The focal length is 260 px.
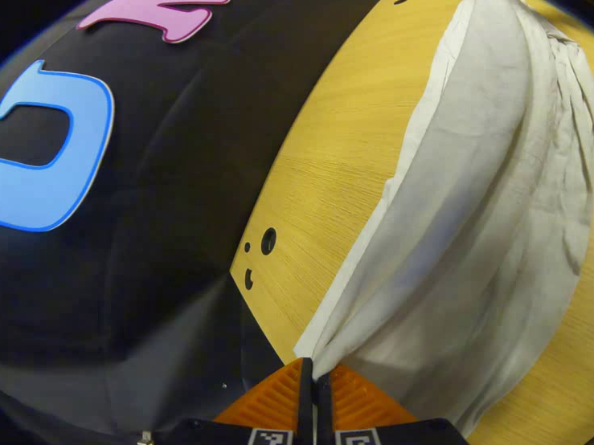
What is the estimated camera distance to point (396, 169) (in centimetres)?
28.6

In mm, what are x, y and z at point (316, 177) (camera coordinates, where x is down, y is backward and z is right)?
(-88, -439, 32)

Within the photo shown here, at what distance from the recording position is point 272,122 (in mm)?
526

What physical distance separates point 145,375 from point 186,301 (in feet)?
0.759

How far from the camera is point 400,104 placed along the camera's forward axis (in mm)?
327

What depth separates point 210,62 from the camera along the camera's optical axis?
364 mm

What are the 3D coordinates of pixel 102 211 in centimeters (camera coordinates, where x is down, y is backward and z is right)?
(-3.1, -34.6, -33.1)

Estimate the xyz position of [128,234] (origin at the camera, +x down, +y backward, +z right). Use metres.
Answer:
(0.017, -0.396, -0.308)

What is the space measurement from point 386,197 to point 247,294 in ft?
1.183

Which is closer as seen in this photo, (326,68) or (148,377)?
(148,377)

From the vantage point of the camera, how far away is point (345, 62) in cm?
52.7

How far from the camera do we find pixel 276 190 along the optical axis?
1.783ft

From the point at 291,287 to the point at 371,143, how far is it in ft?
0.908

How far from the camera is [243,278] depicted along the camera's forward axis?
0.541 m

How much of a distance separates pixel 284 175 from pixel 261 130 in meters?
0.125

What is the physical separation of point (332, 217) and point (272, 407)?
31.1 centimetres

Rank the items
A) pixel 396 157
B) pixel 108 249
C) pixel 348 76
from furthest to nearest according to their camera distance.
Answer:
pixel 348 76 > pixel 108 249 > pixel 396 157

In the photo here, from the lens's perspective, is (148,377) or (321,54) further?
(321,54)

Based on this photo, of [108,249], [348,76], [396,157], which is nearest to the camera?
[396,157]

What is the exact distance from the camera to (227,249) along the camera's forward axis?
59.8 centimetres

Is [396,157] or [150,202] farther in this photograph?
[150,202]

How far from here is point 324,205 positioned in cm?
39.2

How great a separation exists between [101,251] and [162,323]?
0.239 metres
